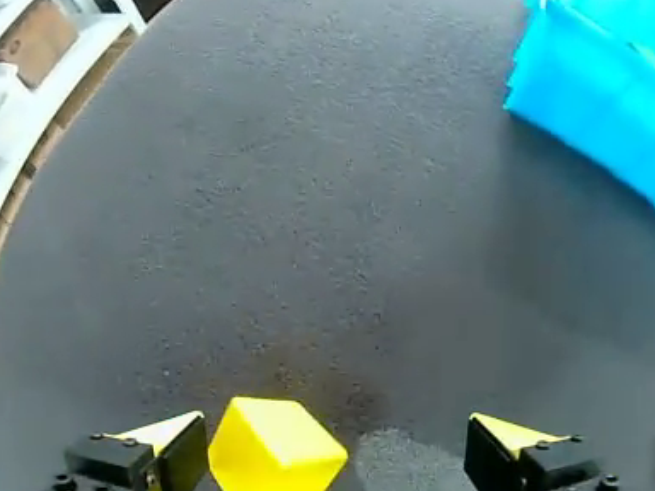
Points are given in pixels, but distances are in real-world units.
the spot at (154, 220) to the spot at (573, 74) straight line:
19.0 cm.
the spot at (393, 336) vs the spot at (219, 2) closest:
The spot at (393, 336).
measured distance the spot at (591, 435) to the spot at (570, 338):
4.9 cm.
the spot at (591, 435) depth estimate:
11.4 cm.
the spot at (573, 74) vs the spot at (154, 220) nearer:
The spot at (573, 74).
